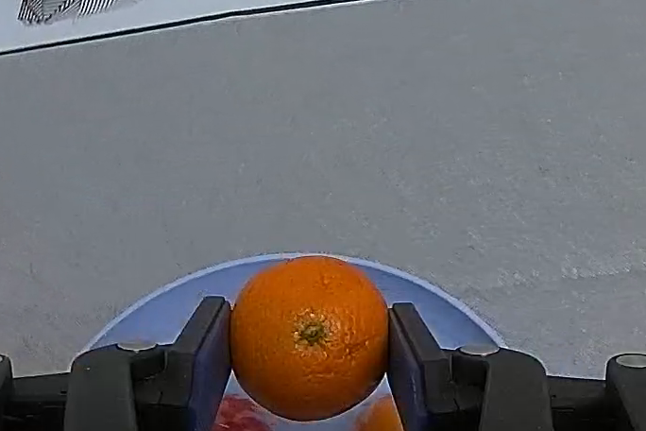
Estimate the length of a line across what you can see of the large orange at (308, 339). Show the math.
True span ≈ 3.2 cm
Edge pixels: (308, 257), (308, 420)
Apparent span = 420 − 257 = 163 px
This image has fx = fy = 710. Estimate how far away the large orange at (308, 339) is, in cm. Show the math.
Depth = focal length × true span ÷ apparent span = 710 × 3.2 ÷ 163 = 13.9 cm
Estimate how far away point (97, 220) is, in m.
0.36
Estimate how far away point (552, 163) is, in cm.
32.7
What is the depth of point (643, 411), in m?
0.08
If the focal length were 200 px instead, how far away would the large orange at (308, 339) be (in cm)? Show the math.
Depth = focal length × true span ÷ apparent span = 200 × 3.2 ÷ 163 = 3.9 cm
